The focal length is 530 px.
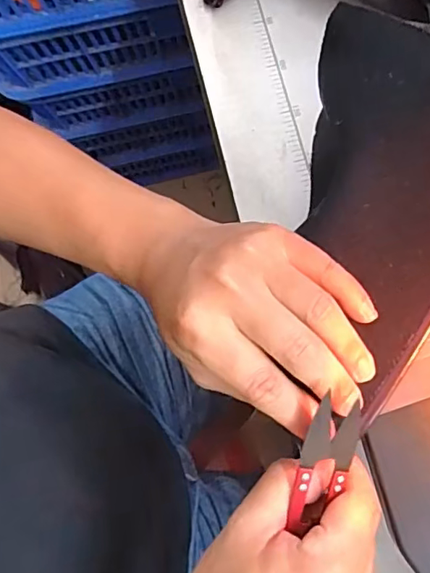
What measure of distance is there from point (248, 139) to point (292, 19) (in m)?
0.130

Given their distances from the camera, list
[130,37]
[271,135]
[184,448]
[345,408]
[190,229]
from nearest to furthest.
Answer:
[345,408] < [190,229] < [271,135] < [184,448] < [130,37]

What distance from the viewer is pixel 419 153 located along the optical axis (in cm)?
24.4

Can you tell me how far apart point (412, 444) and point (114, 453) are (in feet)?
0.705

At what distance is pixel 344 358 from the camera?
0.754ft

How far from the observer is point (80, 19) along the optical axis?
669 millimetres

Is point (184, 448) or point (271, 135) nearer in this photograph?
point (271, 135)

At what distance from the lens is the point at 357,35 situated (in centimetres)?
27.0

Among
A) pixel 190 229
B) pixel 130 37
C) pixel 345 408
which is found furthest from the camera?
pixel 130 37

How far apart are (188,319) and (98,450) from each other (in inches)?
7.22

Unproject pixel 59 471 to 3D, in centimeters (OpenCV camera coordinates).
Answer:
(-8.6, 10.6, 33.9)

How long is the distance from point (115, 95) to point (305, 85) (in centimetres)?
48.8

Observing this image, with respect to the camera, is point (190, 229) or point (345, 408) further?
point (190, 229)

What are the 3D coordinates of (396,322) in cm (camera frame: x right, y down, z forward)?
(8.8, 1.7, 24.4)

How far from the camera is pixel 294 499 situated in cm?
23.0

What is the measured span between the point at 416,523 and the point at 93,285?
384 millimetres

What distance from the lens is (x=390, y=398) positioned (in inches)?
9.49

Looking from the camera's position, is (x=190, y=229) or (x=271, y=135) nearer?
(x=190, y=229)

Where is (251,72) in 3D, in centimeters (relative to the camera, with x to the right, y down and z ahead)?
(3.7, -20.6, 48.5)

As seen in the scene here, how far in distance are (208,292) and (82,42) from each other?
0.632m

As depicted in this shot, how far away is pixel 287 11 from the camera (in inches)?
18.90

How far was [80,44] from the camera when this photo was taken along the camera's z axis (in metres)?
0.735

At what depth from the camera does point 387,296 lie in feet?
0.808
